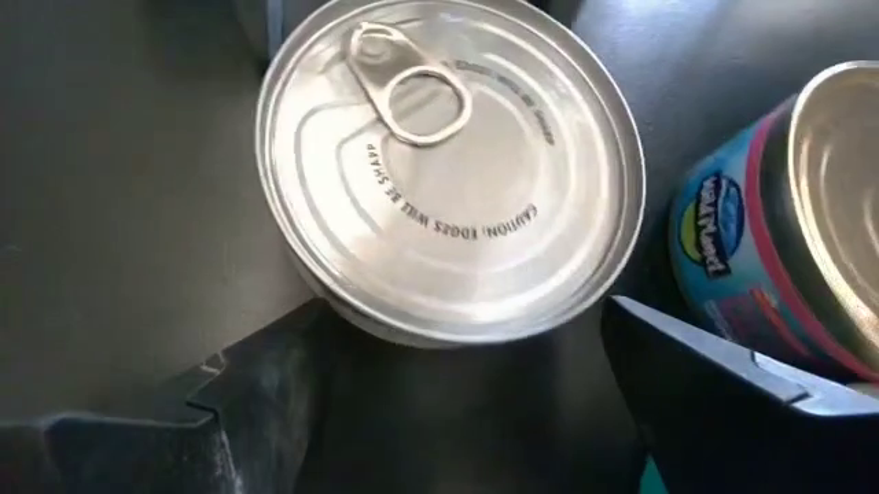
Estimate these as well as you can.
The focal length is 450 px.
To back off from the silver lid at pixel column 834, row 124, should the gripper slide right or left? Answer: left
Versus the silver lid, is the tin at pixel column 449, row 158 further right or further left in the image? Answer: left
